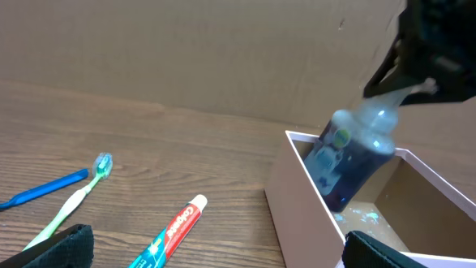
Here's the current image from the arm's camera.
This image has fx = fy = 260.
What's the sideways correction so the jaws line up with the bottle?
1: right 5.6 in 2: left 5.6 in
1
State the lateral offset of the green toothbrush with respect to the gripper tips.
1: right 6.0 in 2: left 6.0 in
2
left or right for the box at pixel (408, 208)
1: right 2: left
1
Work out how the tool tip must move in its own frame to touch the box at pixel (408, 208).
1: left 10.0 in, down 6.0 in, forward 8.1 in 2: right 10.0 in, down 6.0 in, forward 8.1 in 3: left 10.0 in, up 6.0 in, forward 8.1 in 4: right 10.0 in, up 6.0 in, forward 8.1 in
2
